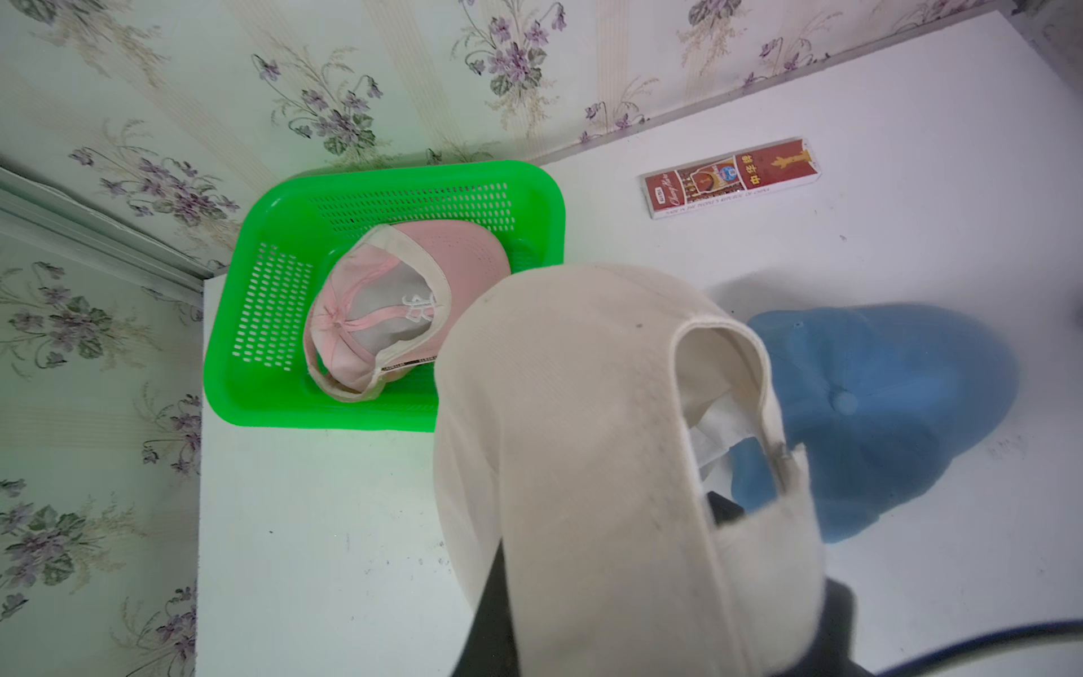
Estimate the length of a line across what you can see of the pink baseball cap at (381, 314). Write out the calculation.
Real size ≈ 24.2 cm
Edges: (319, 386), (464, 221)
Apparent size = √((464 - 319)² + (386 - 221)²) = 220 px
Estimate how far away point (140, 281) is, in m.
0.51
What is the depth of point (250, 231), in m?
0.44
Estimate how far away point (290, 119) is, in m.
0.42
